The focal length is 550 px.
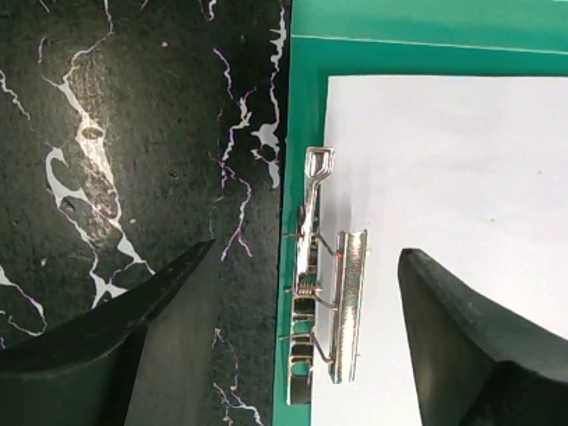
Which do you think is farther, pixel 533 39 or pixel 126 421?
pixel 533 39

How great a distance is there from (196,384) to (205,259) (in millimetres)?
31

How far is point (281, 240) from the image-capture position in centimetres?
23.1

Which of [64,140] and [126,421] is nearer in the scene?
[126,421]

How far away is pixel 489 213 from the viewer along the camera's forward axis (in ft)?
0.762

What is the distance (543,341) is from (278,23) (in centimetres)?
15.6

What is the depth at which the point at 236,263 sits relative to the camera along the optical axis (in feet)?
0.764

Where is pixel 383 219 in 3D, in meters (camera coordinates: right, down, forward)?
(0.042, 0.003, 0.227)

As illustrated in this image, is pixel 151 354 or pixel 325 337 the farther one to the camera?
pixel 325 337

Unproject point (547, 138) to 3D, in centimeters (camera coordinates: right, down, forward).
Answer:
(11.2, -3.1, 22.3)

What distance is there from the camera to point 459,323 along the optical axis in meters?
0.092

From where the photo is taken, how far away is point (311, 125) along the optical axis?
0.212 m

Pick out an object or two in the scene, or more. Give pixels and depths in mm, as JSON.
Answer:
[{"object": "side clip", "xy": [332, 319], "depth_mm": 237}]

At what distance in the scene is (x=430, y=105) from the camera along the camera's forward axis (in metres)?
0.213

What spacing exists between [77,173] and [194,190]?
0.146 feet

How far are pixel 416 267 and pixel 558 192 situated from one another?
13.7 centimetres

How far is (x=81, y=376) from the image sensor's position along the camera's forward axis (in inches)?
2.56

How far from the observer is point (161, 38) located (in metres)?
0.200
